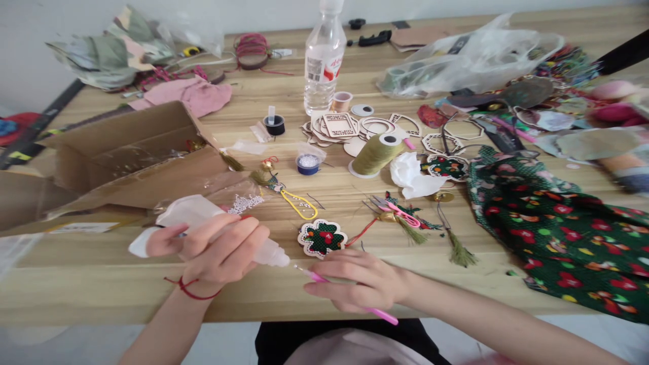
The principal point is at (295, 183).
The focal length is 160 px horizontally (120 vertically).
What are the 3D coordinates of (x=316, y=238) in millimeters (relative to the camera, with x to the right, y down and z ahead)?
(36, 124, 269)

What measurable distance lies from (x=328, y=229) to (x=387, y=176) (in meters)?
0.186

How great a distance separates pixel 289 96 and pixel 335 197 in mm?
405

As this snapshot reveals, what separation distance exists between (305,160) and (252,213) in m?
0.167

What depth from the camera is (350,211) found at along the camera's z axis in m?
0.290

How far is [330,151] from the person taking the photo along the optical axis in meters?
0.353

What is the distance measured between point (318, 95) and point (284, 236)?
39.6 cm

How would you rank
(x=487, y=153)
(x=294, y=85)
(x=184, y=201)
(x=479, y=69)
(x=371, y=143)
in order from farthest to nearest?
(x=294, y=85) > (x=479, y=69) > (x=487, y=153) > (x=371, y=143) > (x=184, y=201)

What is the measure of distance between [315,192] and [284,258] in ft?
0.588

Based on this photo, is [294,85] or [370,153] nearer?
[370,153]

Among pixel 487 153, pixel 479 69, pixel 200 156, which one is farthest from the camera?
pixel 479 69

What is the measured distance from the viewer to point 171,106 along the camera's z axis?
21.1 centimetres

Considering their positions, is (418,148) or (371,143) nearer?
(371,143)

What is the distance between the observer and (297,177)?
330 mm

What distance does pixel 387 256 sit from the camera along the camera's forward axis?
253 mm

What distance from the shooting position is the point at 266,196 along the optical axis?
311 mm

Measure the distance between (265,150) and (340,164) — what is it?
0.176 m

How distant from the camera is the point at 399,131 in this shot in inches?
13.99

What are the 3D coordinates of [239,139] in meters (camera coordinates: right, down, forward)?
(-0.138, -0.143, 0.386)

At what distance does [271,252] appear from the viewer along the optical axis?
0.489ft

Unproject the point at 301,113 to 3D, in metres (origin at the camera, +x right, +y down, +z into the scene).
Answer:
(0.016, -0.246, 0.422)

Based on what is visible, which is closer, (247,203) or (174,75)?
(247,203)

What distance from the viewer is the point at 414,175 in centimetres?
30.2
